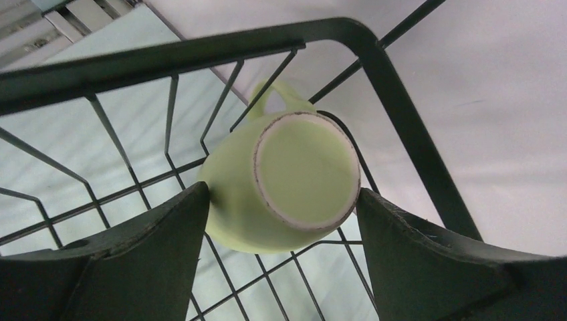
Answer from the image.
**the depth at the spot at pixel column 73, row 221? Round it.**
Roughly 8 in.

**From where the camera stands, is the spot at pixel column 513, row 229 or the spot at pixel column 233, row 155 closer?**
The spot at pixel column 233, row 155.

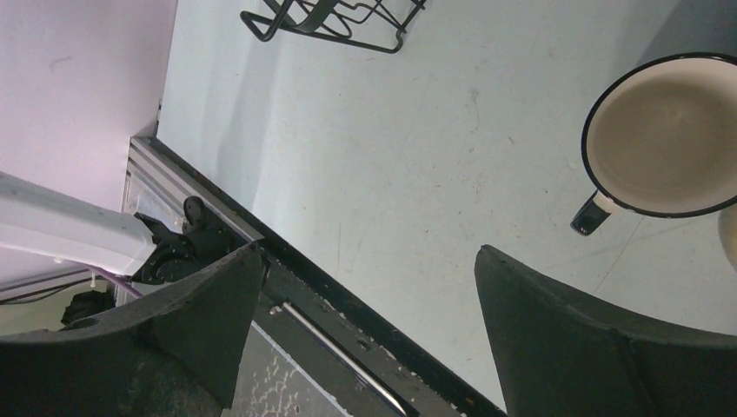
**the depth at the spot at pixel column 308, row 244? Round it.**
Roughly 19 in.

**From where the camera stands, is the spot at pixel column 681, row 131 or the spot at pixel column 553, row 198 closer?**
The spot at pixel column 681, row 131.

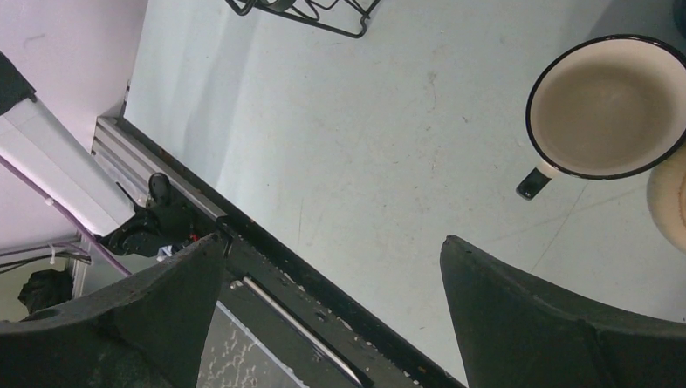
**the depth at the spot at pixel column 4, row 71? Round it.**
Roughly 11 in.

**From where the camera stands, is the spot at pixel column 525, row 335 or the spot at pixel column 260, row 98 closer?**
The spot at pixel column 525, row 335.

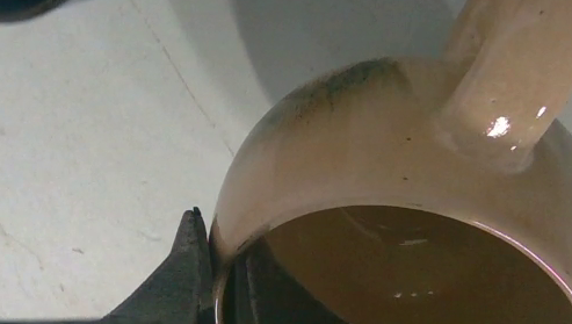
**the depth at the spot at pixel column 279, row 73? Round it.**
Roughly 8 in.

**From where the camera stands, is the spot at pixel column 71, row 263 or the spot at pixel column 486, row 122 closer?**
The spot at pixel column 486, row 122.

